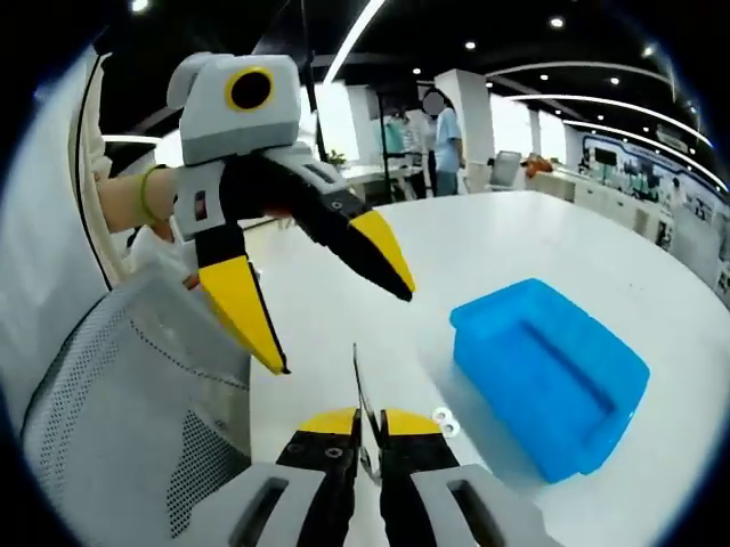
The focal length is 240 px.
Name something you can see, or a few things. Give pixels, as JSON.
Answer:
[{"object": "washers", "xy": [445, 425]}]

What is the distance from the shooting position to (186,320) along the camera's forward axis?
200 millimetres

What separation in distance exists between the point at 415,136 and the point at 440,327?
266.1cm

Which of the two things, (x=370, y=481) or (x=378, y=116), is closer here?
(x=370, y=481)

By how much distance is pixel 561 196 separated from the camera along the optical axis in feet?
6.672

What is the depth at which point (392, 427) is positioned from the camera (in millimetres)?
87

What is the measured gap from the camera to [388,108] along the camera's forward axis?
1.425 m

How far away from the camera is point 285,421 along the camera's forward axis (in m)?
0.175

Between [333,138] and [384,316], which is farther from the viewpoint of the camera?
[333,138]

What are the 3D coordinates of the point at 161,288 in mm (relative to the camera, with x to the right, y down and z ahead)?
(-209, -3, 178)

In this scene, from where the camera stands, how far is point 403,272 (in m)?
0.110

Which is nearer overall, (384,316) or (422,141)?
(384,316)

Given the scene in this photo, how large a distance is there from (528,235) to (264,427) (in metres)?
0.570

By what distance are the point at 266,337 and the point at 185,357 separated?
0.640 ft

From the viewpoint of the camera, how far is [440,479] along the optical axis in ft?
0.155

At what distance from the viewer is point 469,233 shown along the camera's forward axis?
0.468 m

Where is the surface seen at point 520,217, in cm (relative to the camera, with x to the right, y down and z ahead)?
(41.9, -20.4, 54.2)

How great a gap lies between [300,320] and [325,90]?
4692mm
